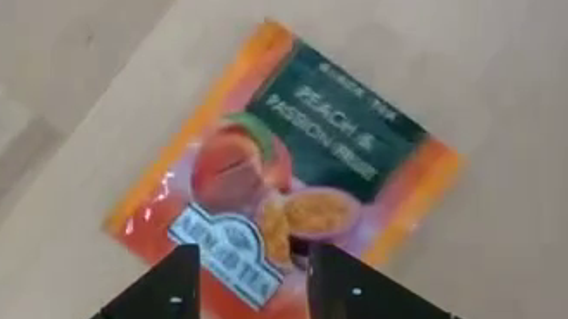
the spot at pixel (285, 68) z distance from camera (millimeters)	151
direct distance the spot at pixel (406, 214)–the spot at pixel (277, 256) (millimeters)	34
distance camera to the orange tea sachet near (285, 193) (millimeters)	146
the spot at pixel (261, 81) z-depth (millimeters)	150
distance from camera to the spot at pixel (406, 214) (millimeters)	148
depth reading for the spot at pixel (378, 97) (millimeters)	151
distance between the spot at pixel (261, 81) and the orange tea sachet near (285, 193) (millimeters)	30
